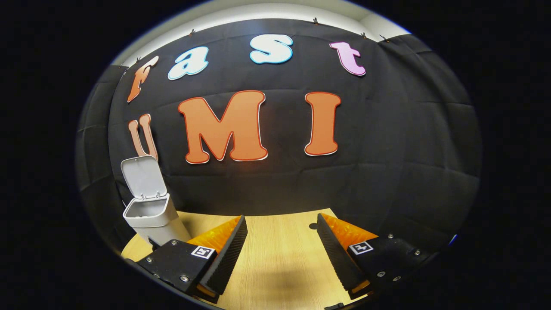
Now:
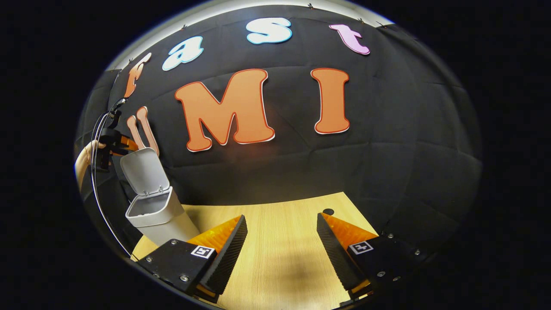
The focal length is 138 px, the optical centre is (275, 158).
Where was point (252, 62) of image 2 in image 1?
[252, 82]
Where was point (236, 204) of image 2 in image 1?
[228, 214]
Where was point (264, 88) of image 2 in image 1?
[261, 110]
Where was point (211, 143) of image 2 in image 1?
[208, 157]
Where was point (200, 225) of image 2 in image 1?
[192, 232]
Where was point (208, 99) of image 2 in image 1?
[209, 115]
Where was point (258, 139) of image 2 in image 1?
[252, 158]
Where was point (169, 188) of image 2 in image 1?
[167, 195]
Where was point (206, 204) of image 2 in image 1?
[199, 212]
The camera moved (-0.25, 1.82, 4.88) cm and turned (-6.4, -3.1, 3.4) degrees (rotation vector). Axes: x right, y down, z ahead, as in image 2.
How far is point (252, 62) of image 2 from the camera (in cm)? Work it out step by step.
Same point in image 1: (252, 82)
Lens distortion: too large to triangulate
Depth by eye ~ 38.0 cm
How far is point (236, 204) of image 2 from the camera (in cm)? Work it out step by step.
Same point in image 1: (228, 214)
Lens distortion: too large to triangulate
Depth by eye ~ 61.2 cm
